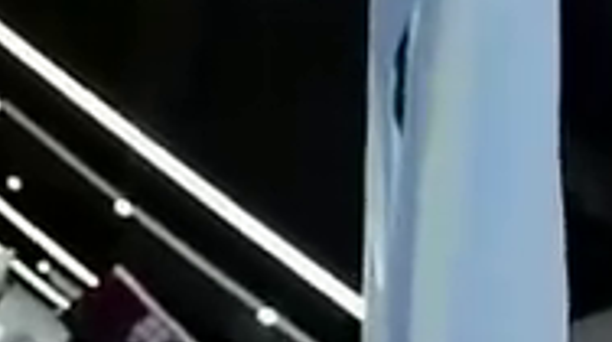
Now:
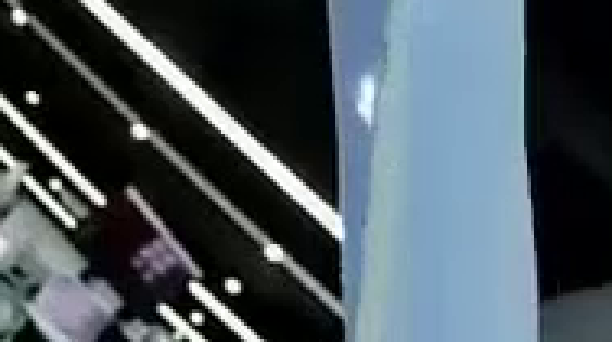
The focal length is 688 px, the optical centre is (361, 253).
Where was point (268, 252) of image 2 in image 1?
[262, 316]
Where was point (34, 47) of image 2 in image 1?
[10, 132]
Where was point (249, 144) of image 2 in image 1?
[231, 211]
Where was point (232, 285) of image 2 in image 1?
out of view
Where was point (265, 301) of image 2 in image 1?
out of view
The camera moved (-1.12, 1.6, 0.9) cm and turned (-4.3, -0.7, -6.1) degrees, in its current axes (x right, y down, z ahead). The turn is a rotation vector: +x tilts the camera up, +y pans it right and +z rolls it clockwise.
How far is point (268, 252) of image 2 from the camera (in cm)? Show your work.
Same point in image 1: (262, 316)
Lens distortion: small
With the camera's turn undone = (262, 316) rotated by (4.3, 0.7, 6.1) degrees = (268, 254)
Disparity in y = 254 - 252 = 2 px, too small to triangulate
Estimated depth ≈ 567.5 cm
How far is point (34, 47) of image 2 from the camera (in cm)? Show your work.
Same point in image 1: (10, 132)
Lens distortion: too large to triangulate
Estimated depth ≈ 556.3 cm
